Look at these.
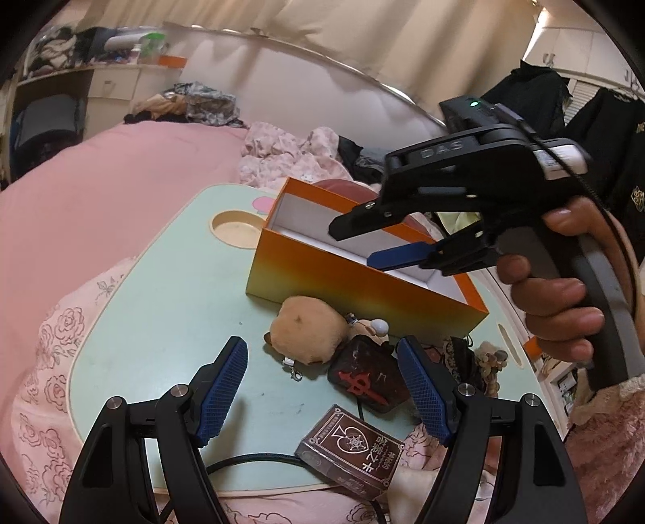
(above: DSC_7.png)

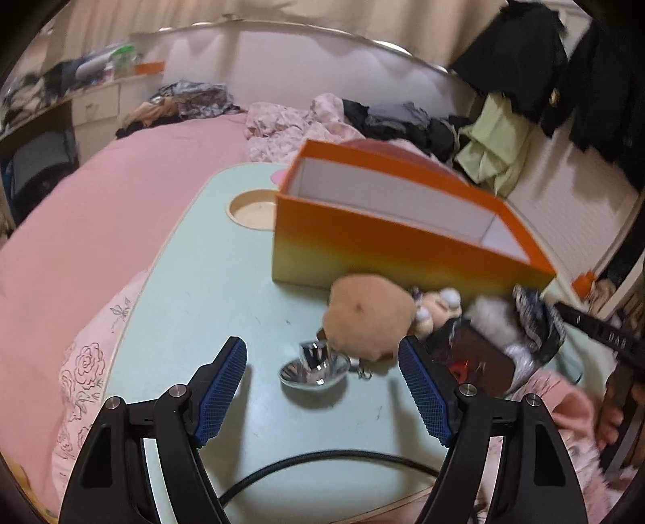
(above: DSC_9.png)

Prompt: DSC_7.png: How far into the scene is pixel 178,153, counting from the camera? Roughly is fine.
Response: That's 70 cm.

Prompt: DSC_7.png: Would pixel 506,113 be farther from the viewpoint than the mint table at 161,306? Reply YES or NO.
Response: NO

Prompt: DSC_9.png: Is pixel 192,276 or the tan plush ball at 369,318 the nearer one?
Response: The tan plush ball at 369,318, by the look of it.

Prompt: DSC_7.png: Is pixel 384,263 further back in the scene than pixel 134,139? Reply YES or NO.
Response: NO

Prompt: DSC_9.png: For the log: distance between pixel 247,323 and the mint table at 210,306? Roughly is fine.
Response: It comes to 3 cm.

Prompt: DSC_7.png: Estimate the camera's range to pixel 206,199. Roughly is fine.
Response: Depth: 29 cm.

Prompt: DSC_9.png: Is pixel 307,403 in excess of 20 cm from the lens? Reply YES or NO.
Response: NO

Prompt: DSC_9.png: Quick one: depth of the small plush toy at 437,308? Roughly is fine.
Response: The camera is 15 cm from the small plush toy at 437,308.

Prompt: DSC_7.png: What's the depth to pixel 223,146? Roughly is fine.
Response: Estimated at 90 cm.

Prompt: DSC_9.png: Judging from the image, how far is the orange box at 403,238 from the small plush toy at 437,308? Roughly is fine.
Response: I'd say 5 cm.

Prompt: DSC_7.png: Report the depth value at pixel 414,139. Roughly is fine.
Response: 128 cm from the camera.

